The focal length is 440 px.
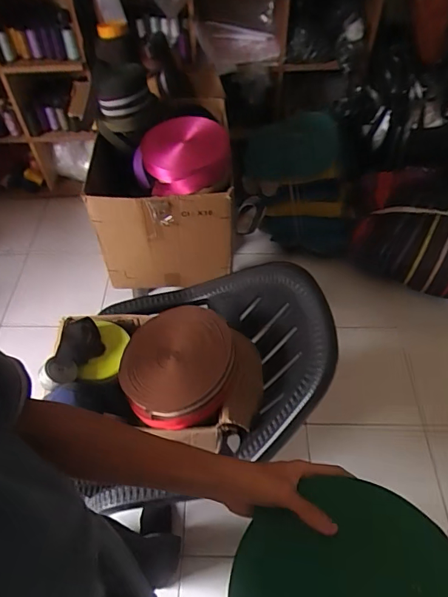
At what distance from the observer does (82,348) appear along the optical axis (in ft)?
3.248

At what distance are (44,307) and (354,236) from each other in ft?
4.040

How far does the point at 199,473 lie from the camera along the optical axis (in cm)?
46.4

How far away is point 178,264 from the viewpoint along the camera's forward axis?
45.90 inches

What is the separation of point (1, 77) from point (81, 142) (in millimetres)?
363

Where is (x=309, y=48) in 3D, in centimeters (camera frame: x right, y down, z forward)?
(28.3, -83.0, 145.1)

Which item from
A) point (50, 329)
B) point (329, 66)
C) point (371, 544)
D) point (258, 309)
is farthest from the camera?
point (50, 329)

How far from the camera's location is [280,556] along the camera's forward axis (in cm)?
45.0

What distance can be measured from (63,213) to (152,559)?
4.761 ft

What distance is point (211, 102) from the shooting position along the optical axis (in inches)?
46.72

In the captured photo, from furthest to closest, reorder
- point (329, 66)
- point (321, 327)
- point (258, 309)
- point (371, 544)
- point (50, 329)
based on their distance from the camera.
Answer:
point (50, 329)
point (329, 66)
point (258, 309)
point (321, 327)
point (371, 544)

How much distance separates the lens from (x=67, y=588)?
12.55 inches

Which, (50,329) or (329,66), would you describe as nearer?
(329,66)

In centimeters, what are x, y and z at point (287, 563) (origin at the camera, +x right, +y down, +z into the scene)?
(6.5, 27.1, 44.7)

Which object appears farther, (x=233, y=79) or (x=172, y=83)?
(x=233, y=79)

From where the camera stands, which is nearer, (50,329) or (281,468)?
(281,468)

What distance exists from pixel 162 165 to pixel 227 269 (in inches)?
13.80

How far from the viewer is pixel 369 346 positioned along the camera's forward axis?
1.667 meters

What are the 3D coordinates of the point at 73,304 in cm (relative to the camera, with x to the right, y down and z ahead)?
(-58.0, 2.2, 168.6)

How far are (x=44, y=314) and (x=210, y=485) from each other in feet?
4.589

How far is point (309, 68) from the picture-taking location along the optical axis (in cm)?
153.8

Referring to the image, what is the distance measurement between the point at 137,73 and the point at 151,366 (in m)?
0.728

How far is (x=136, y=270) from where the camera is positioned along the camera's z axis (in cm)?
116.9
